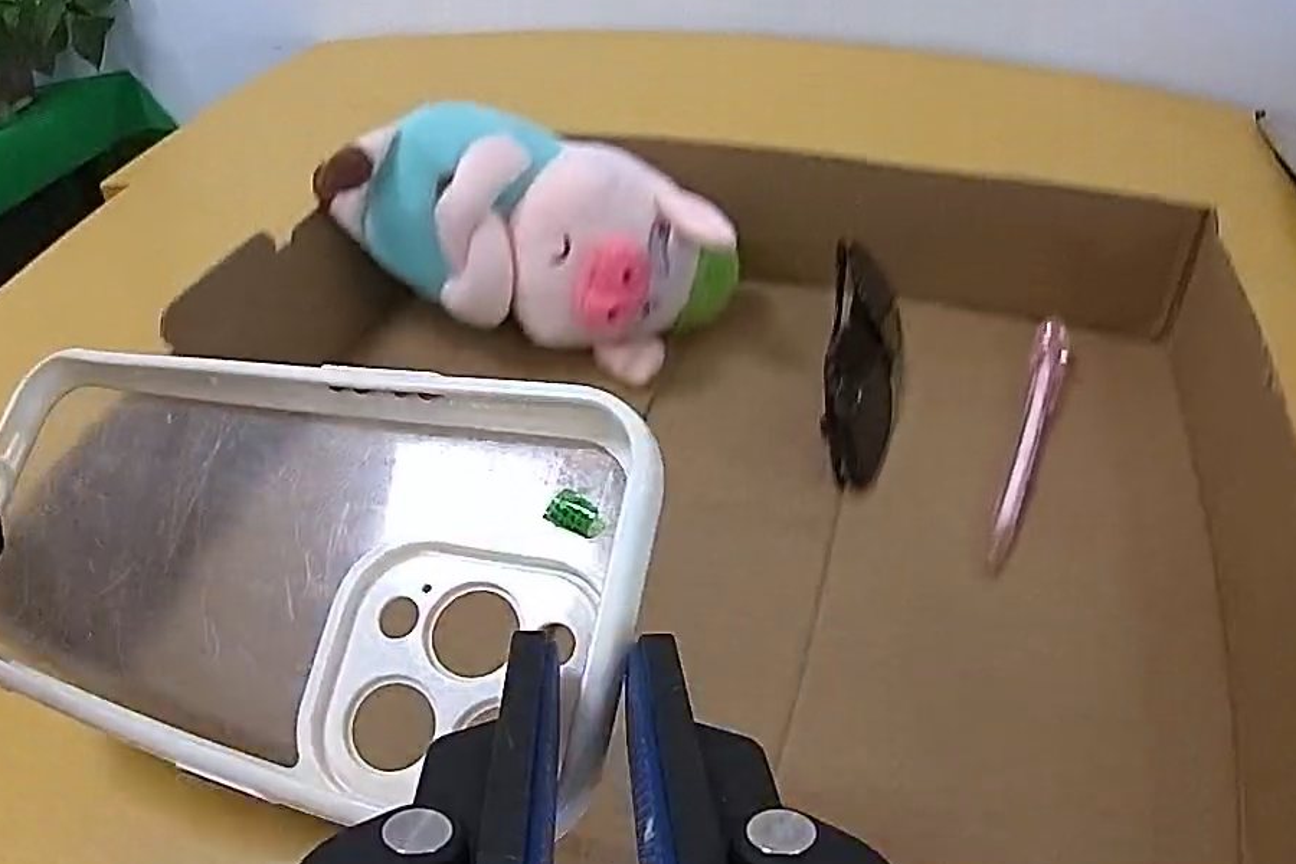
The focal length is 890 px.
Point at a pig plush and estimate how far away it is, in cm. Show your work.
Pixel: (498, 215)
Edge pixels: (332, 157), (723, 303)
Size in pixels = sqrt((723 - 332)^2 + (303 - 157)^2) = 417 px
Actual size: about 19.6 cm
Distance = focal length * actual size / size in pixels = 890 * 19.6 / 417 = 41.8 cm
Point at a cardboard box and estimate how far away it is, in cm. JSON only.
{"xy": [1138, 709], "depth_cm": 25.4}
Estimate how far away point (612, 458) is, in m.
0.14
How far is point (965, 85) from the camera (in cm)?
70.9
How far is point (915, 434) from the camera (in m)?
0.37
